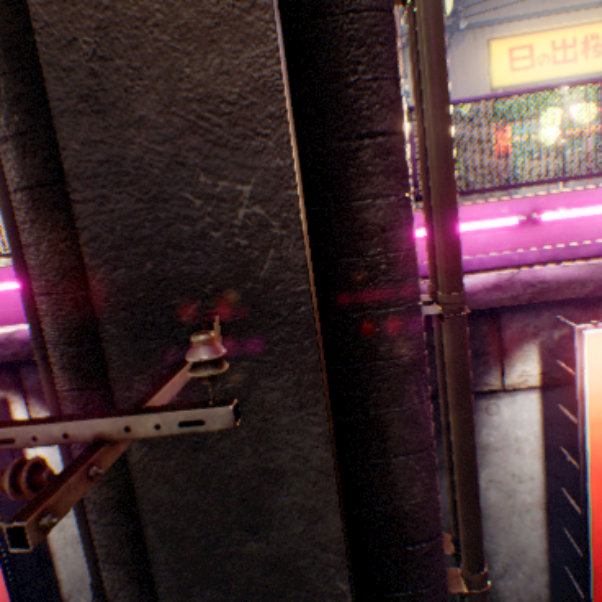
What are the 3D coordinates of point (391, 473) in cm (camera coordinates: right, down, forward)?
(72, 137, 408)

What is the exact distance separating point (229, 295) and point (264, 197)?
691 millimetres

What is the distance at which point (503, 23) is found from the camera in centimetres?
1538

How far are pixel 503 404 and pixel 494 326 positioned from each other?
997 millimetres

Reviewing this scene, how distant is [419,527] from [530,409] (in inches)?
110

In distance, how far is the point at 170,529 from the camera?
3.91m

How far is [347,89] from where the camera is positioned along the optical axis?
11.9 feet

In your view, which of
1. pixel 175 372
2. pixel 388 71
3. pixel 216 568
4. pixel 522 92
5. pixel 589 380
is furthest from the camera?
pixel 522 92

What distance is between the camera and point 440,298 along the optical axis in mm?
4207

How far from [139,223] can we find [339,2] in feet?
6.45

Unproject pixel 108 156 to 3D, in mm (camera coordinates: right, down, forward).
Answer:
(-1251, -937, 3458)

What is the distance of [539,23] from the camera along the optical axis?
15.3 meters

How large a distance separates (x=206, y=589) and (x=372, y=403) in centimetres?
193

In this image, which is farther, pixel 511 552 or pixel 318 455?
pixel 511 552

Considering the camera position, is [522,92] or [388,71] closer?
[388,71]

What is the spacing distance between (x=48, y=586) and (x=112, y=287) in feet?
19.8

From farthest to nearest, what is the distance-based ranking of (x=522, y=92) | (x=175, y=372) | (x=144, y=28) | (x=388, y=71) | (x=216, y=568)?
(x=522, y=92), (x=216, y=568), (x=388, y=71), (x=144, y=28), (x=175, y=372)

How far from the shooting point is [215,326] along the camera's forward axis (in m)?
3.47

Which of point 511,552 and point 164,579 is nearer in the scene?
point 164,579

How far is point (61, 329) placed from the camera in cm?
414

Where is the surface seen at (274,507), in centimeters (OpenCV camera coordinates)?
(-20, 153, 380)

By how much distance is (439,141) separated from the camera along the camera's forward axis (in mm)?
3971

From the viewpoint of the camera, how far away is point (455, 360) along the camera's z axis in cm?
425
